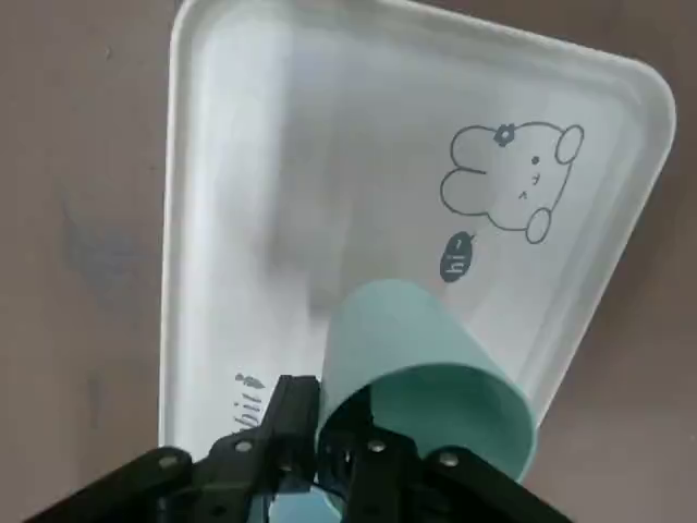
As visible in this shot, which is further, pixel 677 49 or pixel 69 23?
pixel 677 49

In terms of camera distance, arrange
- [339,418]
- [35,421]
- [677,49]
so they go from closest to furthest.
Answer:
1. [339,418]
2. [677,49]
3. [35,421]

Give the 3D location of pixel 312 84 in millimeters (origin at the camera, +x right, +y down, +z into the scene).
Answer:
(-17, -76, 176)

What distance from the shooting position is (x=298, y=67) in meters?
0.173

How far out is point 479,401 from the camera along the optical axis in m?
0.167

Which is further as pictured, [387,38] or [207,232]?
[207,232]

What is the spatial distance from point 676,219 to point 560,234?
65mm

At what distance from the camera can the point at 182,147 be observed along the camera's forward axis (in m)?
0.180

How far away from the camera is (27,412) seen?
230mm

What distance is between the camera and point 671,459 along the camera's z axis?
11.70 inches

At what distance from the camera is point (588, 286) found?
226 millimetres

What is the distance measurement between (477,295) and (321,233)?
9.1 cm

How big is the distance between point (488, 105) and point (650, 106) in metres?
0.075

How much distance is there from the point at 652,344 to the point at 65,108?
1.089ft

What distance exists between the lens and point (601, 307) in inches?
9.39

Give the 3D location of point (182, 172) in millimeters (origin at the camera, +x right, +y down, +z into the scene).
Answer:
(-74, -41, 184)

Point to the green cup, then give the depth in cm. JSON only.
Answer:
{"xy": [376, 328], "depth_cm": 15.2}

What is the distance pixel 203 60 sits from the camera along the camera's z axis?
0.550ft
